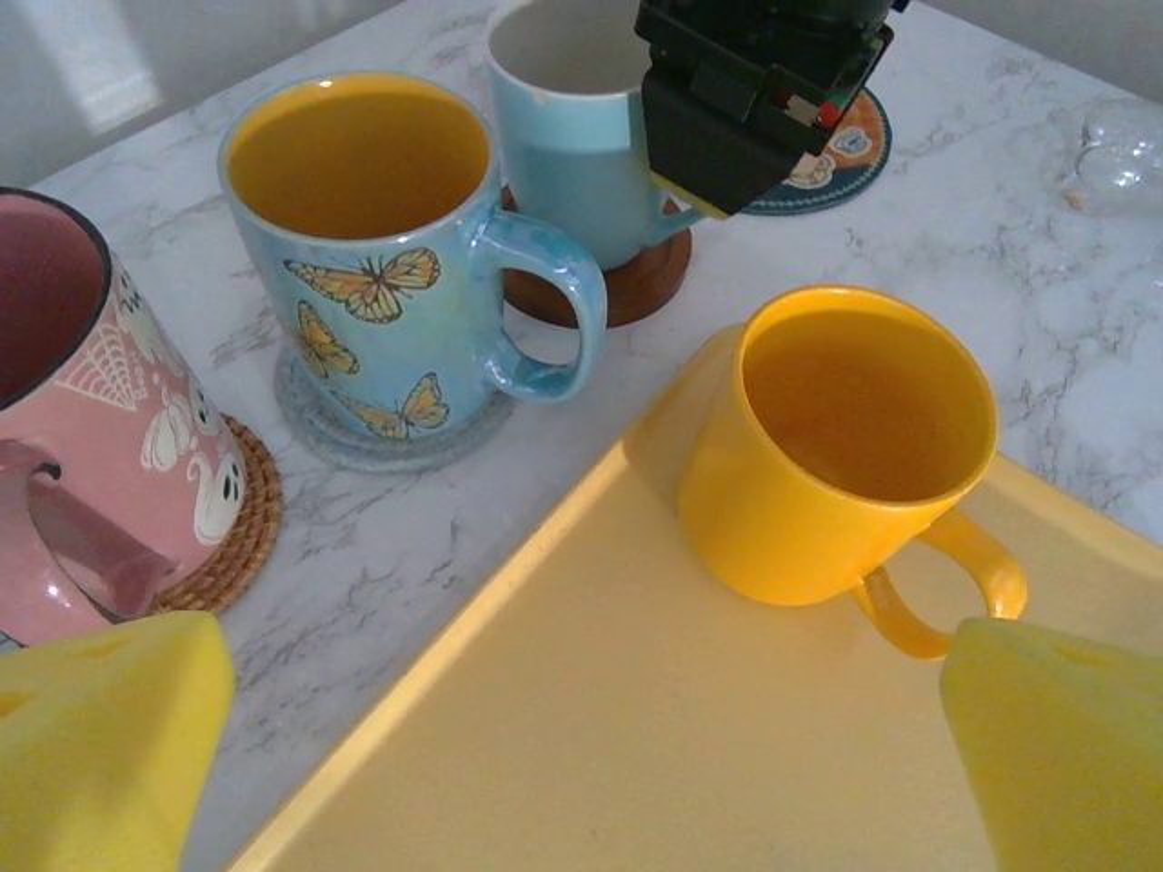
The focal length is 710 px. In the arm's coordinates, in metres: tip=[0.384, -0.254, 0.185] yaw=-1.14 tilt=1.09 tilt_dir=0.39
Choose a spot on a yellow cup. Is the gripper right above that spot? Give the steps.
Yellow cup: pixel (849, 431)
Spot straight below the gripper: (553, 794)
Gap right in the picture ≈ 0.111 m
Gap up in the picture ≈ 0.126 m
Picture right, in the arm's axes = (cos(yaw), sin(yaw)) = (cos(-1.14), sin(-1.14)) = (0.418, -0.909)
Picture up, in the arm's axes = (-sin(yaw), cos(yaw)) = (0.909, 0.418)
Move = gap right × picture right + gap up × picture up = 0.111 × (0.418, -0.909) + 0.126 × (0.909, 0.418) = (0.161, -0.048) m
New position = tip + move = (0.384, -0.254) + (0.161, -0.048) = (0.545, -0.302) m
Distance to move = √(0.161² + (-0.048)²) = 0.168 m
Lined up (within 0.02 m)? 0.168 ≥ 0.02, so no
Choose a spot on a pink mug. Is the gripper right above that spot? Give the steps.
Pink mug: pixel (122, 471)
Spot straight below the gripper: (553, 794)
Gap right in the picture ≈ -0.128 m
Gap up in the picture ≈ 0.072 m
Picture right, in the arm's axes = (cos(yaw), sin(yaw)) = (cos(-1.14), sin(-1.14)) = (0.418, -0.909)
Picture up, in the arm's axes = (-sin(yaw), cos(yaw)) = (0.909, 0.418)
Move = gap right × picture right + gap up × picture up = -0.128 × (0.418, -0.909) + 0.072 × (0.909, 0.418) = (0.012, 0.146) m
New position = tip + move = (0.384, -0.254) + (0.012, 0.146) = (0.396, -0.108) m
Distance to move = √(0.012² + 0.146²) = 0.146 m
Lined up (within 0.02 m)? 0.146 ≥ 0.02, so no
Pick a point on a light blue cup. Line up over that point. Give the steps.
Light blue cup: pixel (360, 177)
Spot straight below the gripper: (553, 794)
Gap right in the picture ≈ -0.081 m
Gap up in the picture ≈ 0.197 m
Picture right, in the arm's axes = (cos(yaw), sin(yaw)) = (cos(-1.14), sin(-1.14)) = (0.418, -0.909)
Picture up, in the arm's axes = (-sin(yaw), cos(yaw)) = (0.909, 0.418)
Move = gap right × picture right + gap up × picture up = -0.081 × (0.418, -0.909) + 0.197 × (0.909, 0.418) = (0.145, 0.156) m
New position = tip + move = (0.384, -0.254) + (0.145, 0.156) = (0.529, -0.098) m
Distance to move = √(0.145² + 0.156²) = 0.213 m
Lined up to begin with (within 0.02 m)? 0.213 ≥ 0.02, so no
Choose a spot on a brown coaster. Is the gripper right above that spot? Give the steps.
Brown coaster: pixel (644, 282)
Spot straight below the gripper: (553, 794)
Gap right in the picture ≈ 0.038 m
Gap up in the picture ≈ 0.228 m
Picture right, in the arm's axes = (cos(yaw), sin(yaw)) = (cos(-1.14), sin(-1.14)) = (0.418, -0.909)
Picture up, in the arm's axes = (-sin(yaw), cos(yaw)) = (0.909, 0.418)
Move = gap right × picture right + gap up × picture up = 0.038 × (0.418, -0.909) + 0.228 × (0.909, 0.418) = (0.223, 0.061) m
New position = tip + move = (0.384, -0.254) + (0.223, 0.061) = (0.607, -0.193) m
Distance to move = √(0.223² + 0.061²) = 0.231 m
Lined up (within 0.02 m)? 0.231 ≥ 0.02, so no
